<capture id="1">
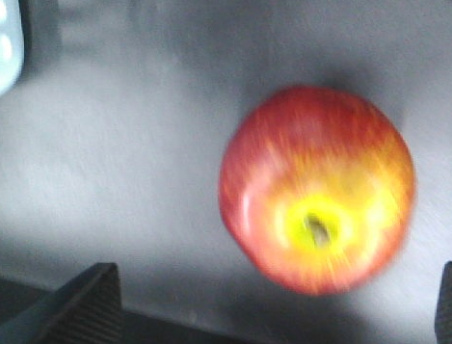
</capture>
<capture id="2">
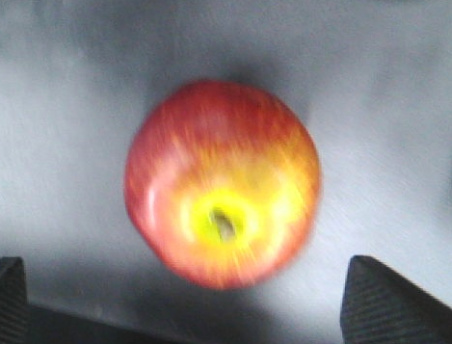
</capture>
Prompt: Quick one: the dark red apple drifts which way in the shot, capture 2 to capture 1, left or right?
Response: right

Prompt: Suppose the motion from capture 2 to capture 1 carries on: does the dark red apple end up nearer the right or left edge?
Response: right

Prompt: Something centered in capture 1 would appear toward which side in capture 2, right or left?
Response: left

